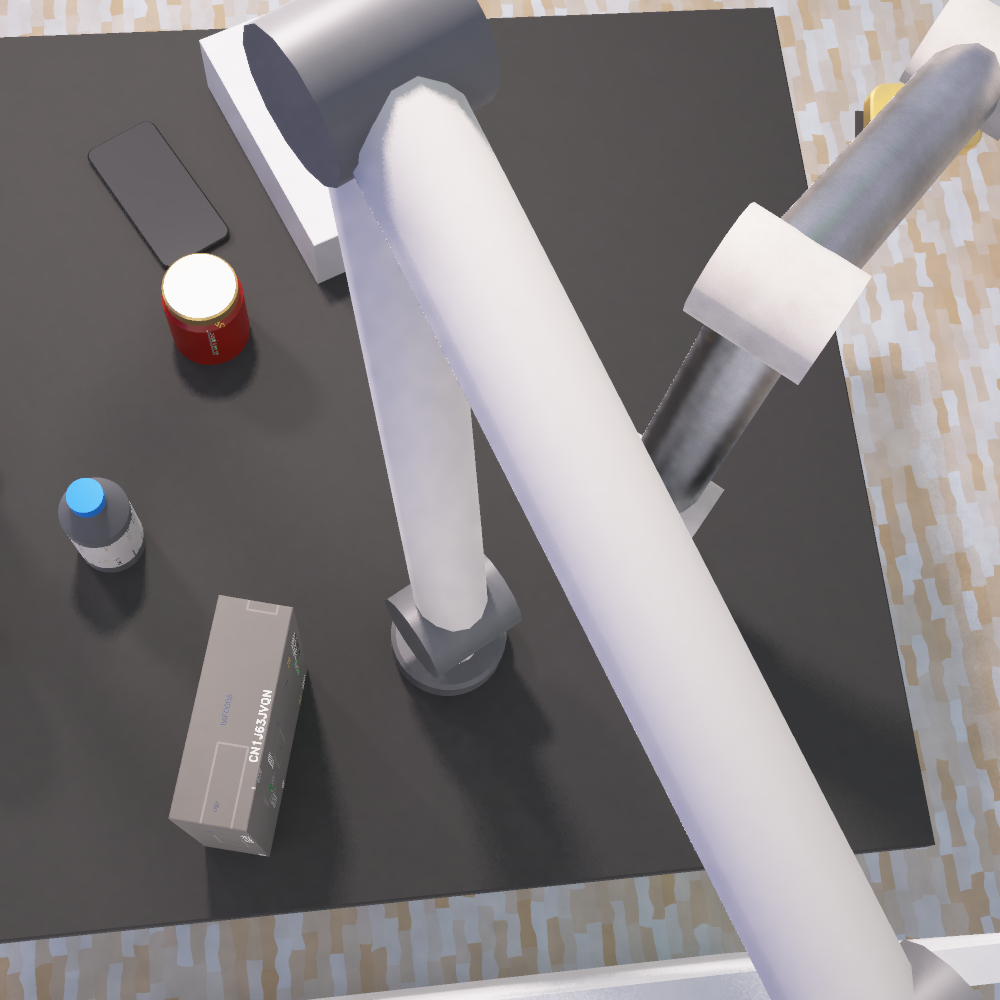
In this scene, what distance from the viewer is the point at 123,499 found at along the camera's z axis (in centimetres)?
120.6

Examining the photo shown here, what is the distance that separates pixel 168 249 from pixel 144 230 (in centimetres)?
3.1

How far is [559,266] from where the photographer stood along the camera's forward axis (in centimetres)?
141.4

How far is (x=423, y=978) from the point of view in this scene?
81.10 inches

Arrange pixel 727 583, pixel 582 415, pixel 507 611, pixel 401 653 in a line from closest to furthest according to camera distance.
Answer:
1. pixel 582 415
2. pixel 507 611
3. pixel 401 653
4. pixel 727 583

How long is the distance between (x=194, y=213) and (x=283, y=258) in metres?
0.096

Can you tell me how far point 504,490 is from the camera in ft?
4.382

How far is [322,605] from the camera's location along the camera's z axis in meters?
1.288

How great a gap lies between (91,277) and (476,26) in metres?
0.856

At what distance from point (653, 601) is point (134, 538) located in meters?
0.764

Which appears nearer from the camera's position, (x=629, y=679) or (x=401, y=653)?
(x=629, y=679)

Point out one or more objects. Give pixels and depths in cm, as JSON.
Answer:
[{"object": "bottle", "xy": [102, 524], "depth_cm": 118.8}, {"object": "box", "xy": [241, 727], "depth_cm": 103.0}]

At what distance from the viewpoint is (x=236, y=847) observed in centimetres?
117.1

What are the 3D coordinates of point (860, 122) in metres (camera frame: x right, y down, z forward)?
(0.321, -0.337, 1.280)

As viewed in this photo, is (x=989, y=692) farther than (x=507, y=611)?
Yes

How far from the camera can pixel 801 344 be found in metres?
0.893

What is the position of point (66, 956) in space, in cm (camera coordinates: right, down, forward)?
(-61.4, 64.6, 203.2)

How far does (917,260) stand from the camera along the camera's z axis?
8.192 feet
